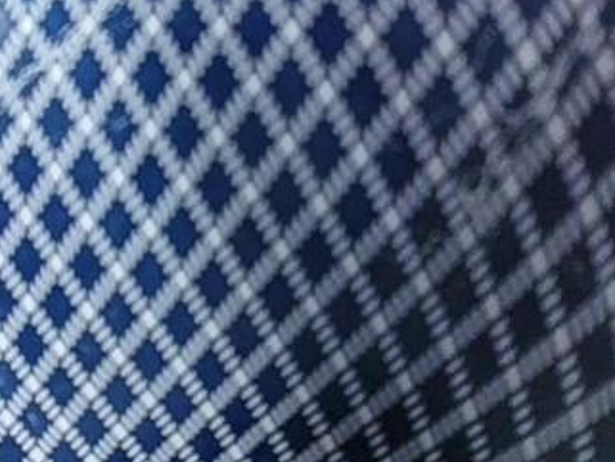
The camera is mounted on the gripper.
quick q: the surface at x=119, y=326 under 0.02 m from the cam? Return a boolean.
false
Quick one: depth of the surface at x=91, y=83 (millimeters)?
Estimated at 36 mm.
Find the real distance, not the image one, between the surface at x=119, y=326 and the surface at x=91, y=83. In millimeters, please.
It comes to 16 mm.
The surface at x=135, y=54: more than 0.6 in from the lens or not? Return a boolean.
true
